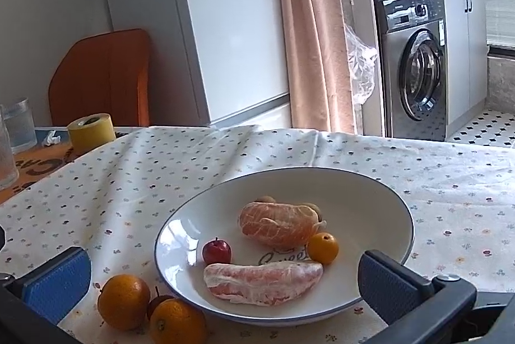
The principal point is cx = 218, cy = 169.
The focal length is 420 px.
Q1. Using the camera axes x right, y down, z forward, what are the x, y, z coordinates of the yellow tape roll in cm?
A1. -21.6, -3.3, 68.1

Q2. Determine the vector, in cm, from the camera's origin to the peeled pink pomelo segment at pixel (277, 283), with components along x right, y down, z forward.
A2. 3.9, 9.3, 28.5

